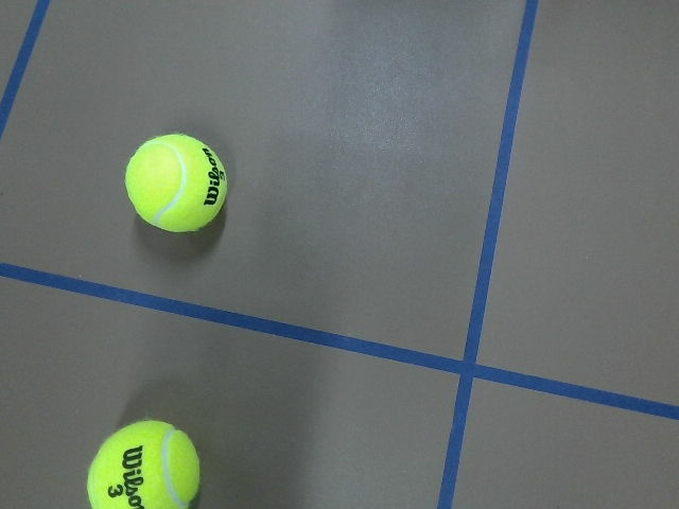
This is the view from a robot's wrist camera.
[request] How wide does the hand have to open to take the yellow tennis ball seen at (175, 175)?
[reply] approx. 6.6cm
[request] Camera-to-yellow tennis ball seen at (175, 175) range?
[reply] approx. 32.2cm
